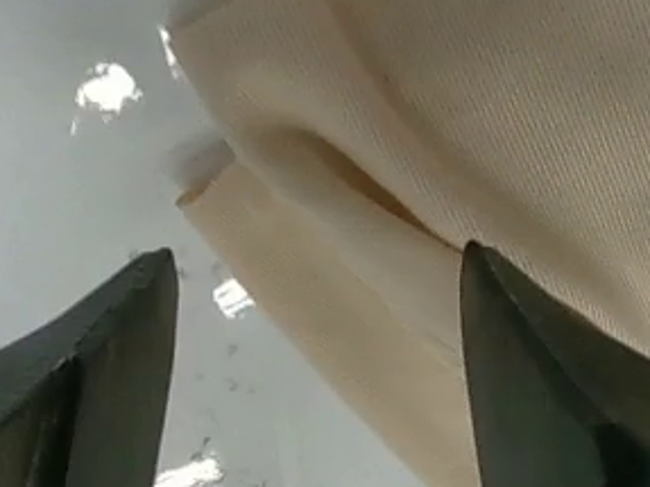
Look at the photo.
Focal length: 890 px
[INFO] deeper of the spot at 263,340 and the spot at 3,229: The spot at 263,340.
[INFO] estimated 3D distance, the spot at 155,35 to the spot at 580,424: 4.0 inches.
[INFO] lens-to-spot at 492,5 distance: 6.2 inches.
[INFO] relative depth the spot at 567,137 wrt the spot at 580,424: 3.7 inches.
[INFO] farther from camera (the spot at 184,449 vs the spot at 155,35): The spot at 184,449.
